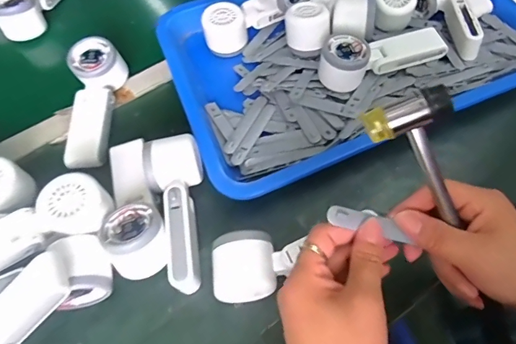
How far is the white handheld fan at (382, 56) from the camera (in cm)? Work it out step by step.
Opposite edges: (318, 64), (447, 53)
True size ≈ 16.3 cm
Apparent size = √((447 − 318)² + (64 − 53)²) = 129 px
Focal length ≈ 410 px
Depth = focal length × true size / apparent size = 410 × 16.3 / 129 = 51.8 cm
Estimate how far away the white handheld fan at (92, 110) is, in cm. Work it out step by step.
Opposite edges: (98, 36), (94, 167)
True size ≈ 16.5 cm
Apparent size = √((98 − 94)² + (167 − 36)²) = 131 px
Depth = focal length × true size / apparent size = 410 × 16.5 / 131 = 51.6 cm
